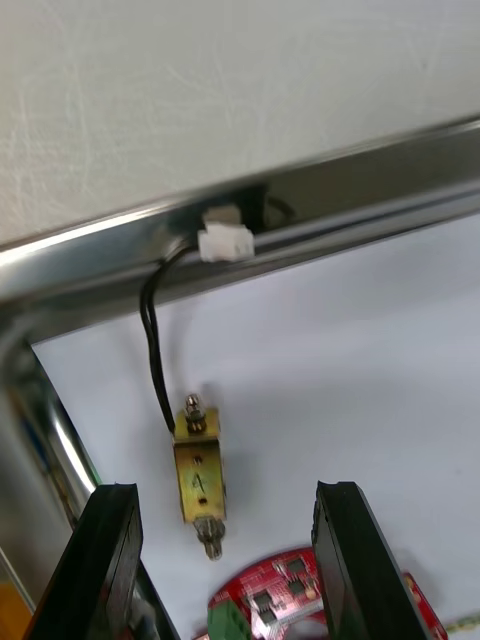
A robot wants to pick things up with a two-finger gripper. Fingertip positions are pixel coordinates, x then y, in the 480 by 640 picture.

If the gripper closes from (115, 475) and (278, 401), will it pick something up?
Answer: Yes

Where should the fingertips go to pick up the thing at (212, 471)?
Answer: [[136, 450], [257, 425]]

